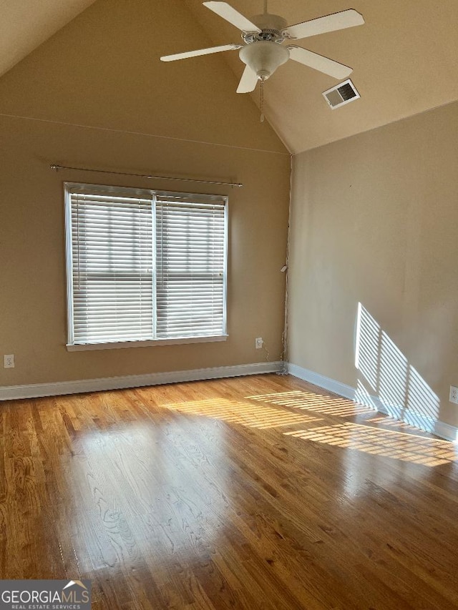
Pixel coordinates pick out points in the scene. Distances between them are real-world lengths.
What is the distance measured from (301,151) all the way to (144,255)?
217 cm

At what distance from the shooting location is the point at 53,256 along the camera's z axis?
13.9 feet

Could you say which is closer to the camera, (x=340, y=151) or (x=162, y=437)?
(x=162, y=437)

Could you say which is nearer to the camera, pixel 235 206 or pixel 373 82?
pixel 373 82

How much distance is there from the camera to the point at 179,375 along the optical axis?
4930mm

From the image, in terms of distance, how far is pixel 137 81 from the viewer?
4.38 meters

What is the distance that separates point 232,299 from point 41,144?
250 centimetres

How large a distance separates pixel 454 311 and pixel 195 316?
2.61 meters

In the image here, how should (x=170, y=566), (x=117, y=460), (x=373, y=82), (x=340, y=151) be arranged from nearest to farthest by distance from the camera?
(x=170, y=566) → (x=117, y=460) → (x=373, y=82) → (x=340, y=151)

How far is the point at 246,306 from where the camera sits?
5.21 m

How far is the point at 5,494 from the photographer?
100.0 inches

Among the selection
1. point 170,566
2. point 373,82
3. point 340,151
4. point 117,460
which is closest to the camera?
point 170,566

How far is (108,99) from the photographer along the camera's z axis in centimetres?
429

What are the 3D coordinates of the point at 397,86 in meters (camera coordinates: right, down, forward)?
(1.35, -1.74, 3.54)

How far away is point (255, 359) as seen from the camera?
5344 millimetres

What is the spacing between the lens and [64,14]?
378 cm

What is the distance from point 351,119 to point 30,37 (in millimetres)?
2865

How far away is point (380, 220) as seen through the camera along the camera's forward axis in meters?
4.06

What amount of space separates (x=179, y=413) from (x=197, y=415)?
0.56ft

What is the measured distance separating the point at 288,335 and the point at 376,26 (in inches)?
129

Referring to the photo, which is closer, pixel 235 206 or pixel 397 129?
pixel 397 129

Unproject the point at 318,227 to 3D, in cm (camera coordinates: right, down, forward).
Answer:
(99, -85, 488)

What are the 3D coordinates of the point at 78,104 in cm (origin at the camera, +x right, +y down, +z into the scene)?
(-142, -190, 419)
